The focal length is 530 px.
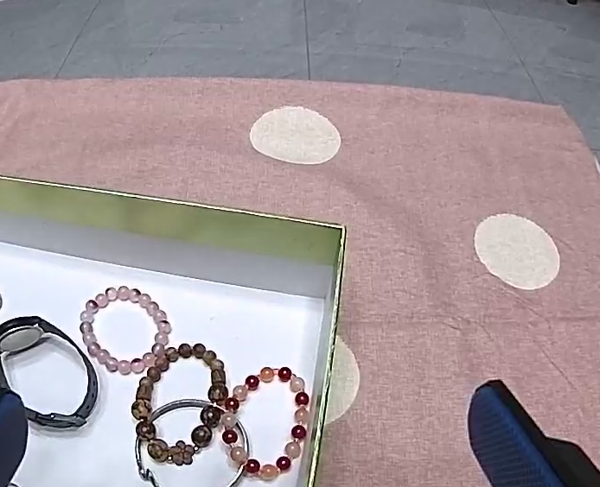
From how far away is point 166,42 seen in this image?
1.26m

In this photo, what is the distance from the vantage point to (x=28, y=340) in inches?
11.08

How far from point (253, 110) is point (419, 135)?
0.467ft

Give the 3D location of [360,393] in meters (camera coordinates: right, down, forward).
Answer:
(0.036, 0.087, 0.300)

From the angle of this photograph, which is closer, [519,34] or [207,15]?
[207,15]

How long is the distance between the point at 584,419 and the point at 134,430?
276mm

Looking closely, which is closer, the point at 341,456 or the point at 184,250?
the point at 341,456

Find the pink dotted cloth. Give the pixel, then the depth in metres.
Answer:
(431,367), 0.312 metres

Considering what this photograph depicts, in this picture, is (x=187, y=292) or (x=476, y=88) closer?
(x=187, y=292)

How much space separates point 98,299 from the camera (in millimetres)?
312

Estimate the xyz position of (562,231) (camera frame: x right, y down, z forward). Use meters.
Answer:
(0.210, -0.009, 0.389)

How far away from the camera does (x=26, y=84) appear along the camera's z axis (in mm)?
434

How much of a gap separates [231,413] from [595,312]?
26.7 cm

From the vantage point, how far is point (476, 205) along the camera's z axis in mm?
398

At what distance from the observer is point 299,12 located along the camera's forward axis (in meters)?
1.39

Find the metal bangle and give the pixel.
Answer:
[193, 453]

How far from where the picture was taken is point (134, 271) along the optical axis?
0.33 metres

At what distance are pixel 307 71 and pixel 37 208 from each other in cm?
102.5

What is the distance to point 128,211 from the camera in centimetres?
28.8
